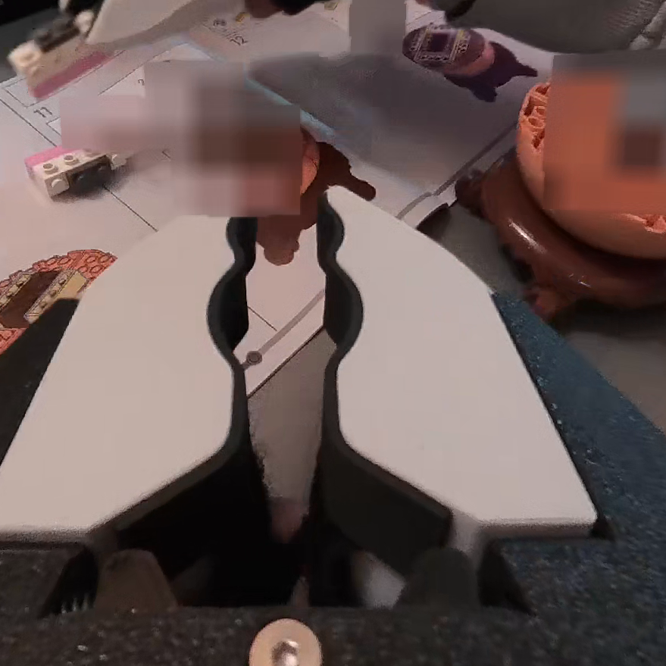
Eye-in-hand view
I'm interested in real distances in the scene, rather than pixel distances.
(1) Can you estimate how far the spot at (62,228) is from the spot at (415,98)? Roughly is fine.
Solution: 18 cm
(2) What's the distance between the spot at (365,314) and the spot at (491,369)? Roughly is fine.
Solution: 2 cm
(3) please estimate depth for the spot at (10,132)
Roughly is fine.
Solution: 22 cm
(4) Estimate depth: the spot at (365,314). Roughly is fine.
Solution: 9 cm
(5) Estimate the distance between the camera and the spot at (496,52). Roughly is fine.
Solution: 33 cm
